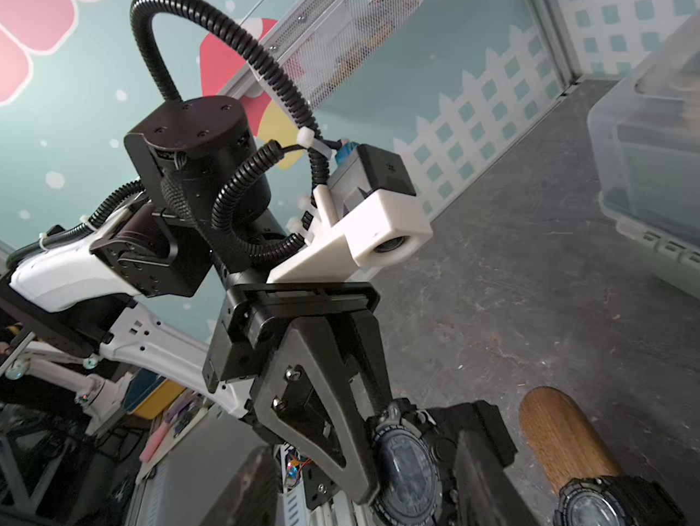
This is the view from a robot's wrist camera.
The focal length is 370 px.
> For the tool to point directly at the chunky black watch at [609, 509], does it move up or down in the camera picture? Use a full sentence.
Judging by the wrist camera, the tool tip reaches alignment with the chunky black watch at [609, 509] by moving down.
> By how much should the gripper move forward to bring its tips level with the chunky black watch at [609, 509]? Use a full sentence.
Moving straight along its axis, the tool tip reaches the level of the chunky black watch at [609, 509] after 3.5 inches.
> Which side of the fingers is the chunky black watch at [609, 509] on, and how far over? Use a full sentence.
The lateral move that lines the hand up with the chunky black watch at [609, 509] is 6.5 inches to the right.
